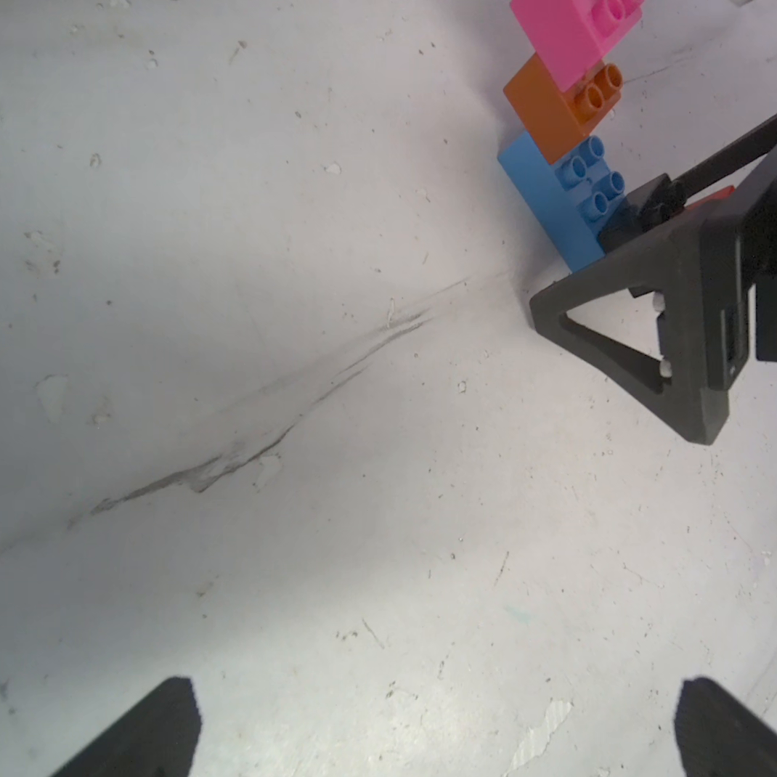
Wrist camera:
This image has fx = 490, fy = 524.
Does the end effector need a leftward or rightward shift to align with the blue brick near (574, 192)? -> right
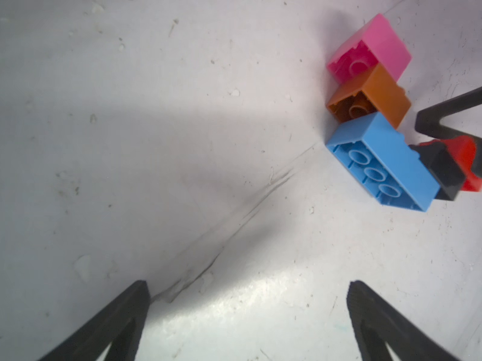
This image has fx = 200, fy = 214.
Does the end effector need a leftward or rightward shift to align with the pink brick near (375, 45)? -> right
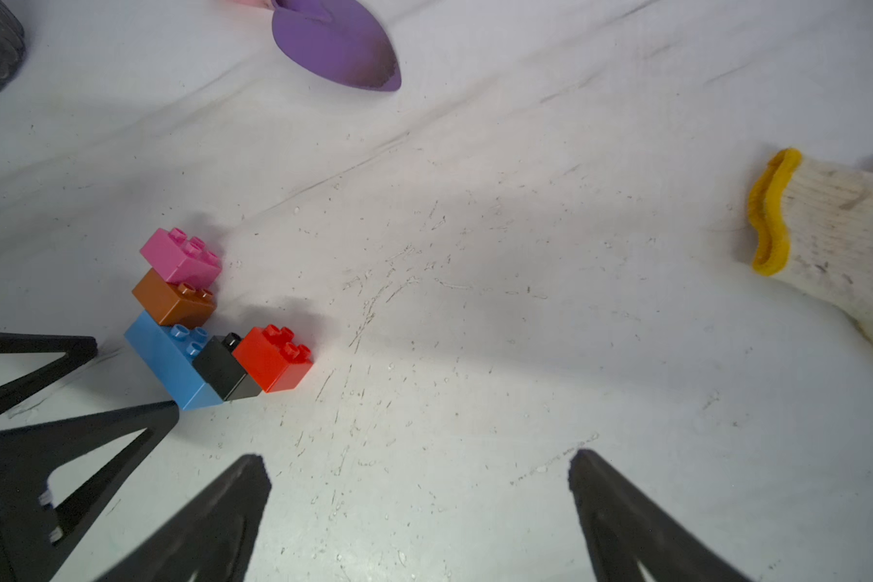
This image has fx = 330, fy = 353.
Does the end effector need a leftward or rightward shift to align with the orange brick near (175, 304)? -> left
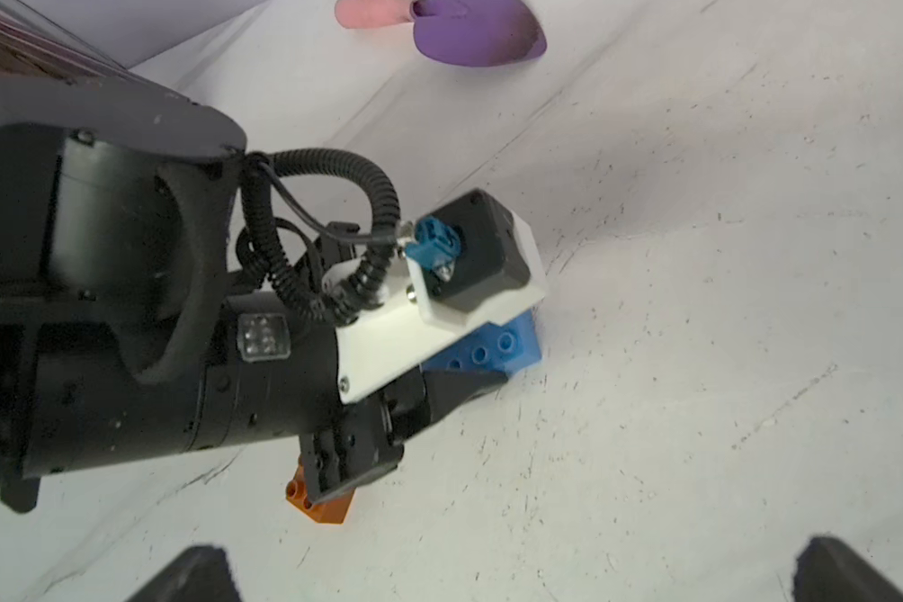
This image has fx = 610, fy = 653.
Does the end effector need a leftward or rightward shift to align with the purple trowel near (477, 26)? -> left
